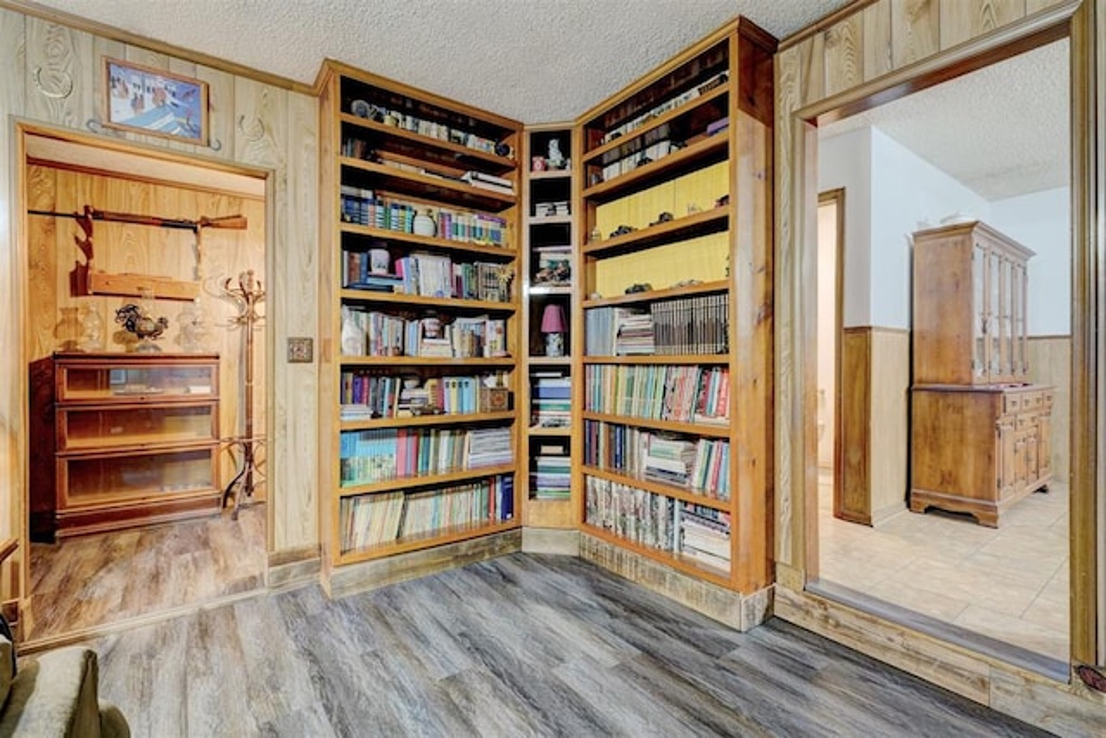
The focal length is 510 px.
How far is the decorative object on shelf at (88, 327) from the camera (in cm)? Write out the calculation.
Endpoints: (90, 302), (89, 352)
True span ≈ 34.8 cm
Span in the image = √((90 − 89)² + (352 − 302)²) = 50 px
Depth = focal length × true span / span in the image = 510 × 34.8 / 50 = 355.0 cm
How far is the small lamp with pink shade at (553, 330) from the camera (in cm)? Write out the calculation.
Endpoints: (553, 303), (553, 357)
True span ≈ 32.9 cm
Span in the image = 357 − 303 = 54 px
Depth = focal length × true span / span in the image = 510 × 32.9 / 54 = 310.7 cm
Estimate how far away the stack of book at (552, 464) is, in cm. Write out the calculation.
Endpoints: (554, 436), (554, 500)
True span ≈ 39.3 cm
Span in the image = 500 − 436 = 64 px
Depth = focal length × true span / span in the image = 510 × 39.3 / 64 = 313.2 cm
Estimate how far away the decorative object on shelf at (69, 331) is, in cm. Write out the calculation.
Endpoints: (68, 306), (68, 351)
True span ≈ 31.4 cm
Span in the image = 351 − 306 = 45 px
Depth = focal length × true span / span in the image = 510 × 31.4 / 45 = 355.9 cm
